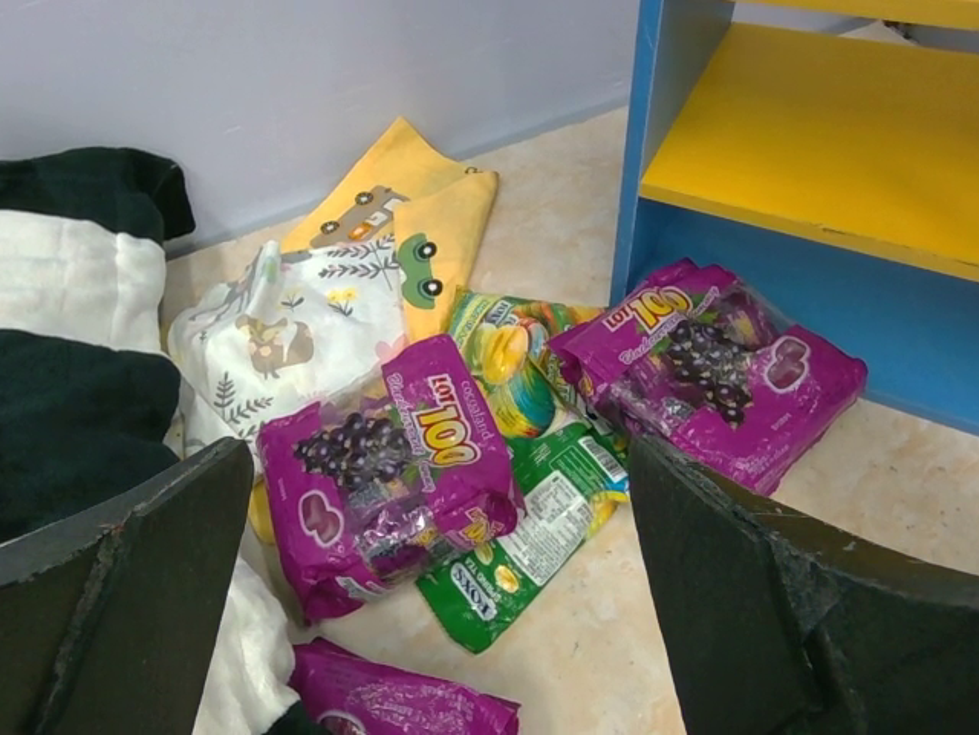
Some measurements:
hmm, the purple bag at [393, 496]... left of my hand or right?
(1) left (2) right
-> 1
In the approach direction, what's the distance between the fingertips and the purple bag at [393, 496]?
(1) 71mm (2) 118mm
-> 2
